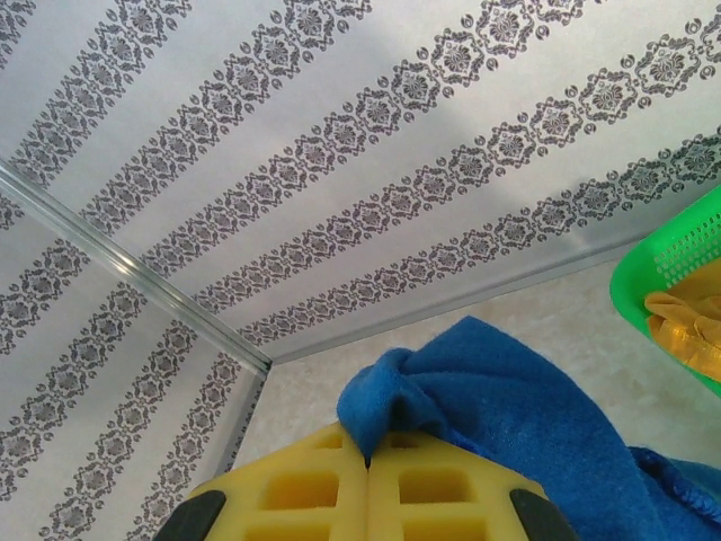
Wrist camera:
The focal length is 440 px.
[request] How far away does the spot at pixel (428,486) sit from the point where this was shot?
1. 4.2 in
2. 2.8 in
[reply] 2.
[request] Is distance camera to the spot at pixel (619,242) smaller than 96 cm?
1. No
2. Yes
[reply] 2.
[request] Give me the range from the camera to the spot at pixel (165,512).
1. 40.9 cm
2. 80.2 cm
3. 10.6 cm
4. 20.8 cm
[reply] 2.
